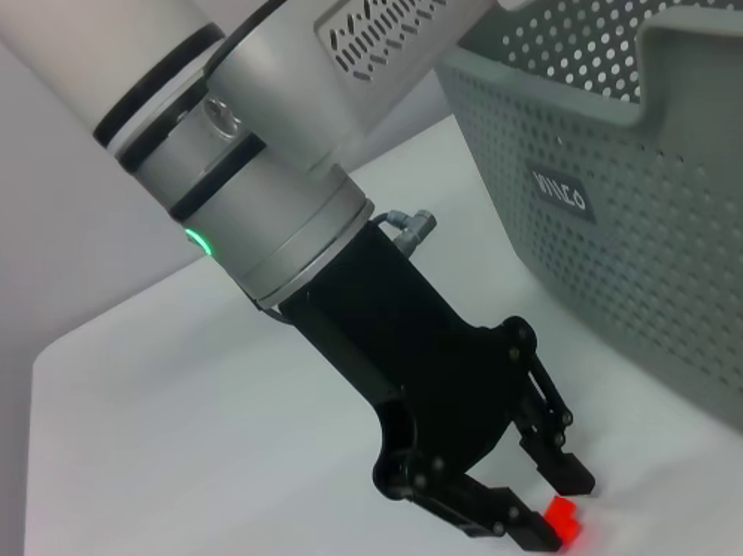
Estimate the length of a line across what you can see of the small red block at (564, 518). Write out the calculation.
Physical size ≈ 1.7 cm
Endpoints: (553, 502), (577, 536)
Apparent size = √((577 − 553)² + (536 − 502)²) = 42 px
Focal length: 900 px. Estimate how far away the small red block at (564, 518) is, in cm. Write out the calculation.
Depth = focal length × physical size / apparent size = 900 × 1.7 / 42 = 36.4 cm
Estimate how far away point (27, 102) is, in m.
0.691
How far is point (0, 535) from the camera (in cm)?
85.6
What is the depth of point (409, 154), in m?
0.781
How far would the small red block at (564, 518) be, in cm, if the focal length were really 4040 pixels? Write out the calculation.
Depth = focal length × physical size / apparent size = 4040 × 1.7 / 42 = 163.5 cm
